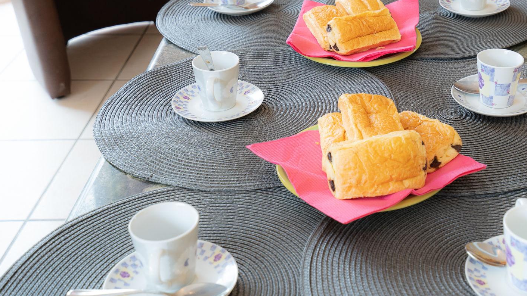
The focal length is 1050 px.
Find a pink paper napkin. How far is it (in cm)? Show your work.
Pixel: (318, 187)
Edges: (247, 146), (481, 169)
Span in pixels = √((481 - 247)² + (169 - 146)²) = 235 px
Physical span ≈ 24.1 cm
Distance from the camera = focal length × physical span / span in pixels = 1050 × 24.1 / 235 = 107.7 cm
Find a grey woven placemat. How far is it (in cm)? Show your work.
Pixel: (219, 143)
Edges: (100, 148), (380, 82)
Span in pixels = √((380 - 100)² + (148 - 82)²) = 288 px
Physical span ≈ 33.4 cm
Distance from the camera = focal length × physical span / span in pixels = 1050 × 33.4 / 288 = 121.8 cm
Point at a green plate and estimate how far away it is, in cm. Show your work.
Pixel: (392, 208)
Edges: (276, 170), (437, 193)
Span in pixels = √((437 - 276)² + (193 - 170)²) = 163 px
Physical span ≈ 16.3 cm
Distance from the camera = focal length × physical span / span in pixels = 1050 × 16.3 / 163 = 105.0 cm
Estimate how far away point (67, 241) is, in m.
1.022
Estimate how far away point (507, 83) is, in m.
1.224
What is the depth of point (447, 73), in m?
1.350
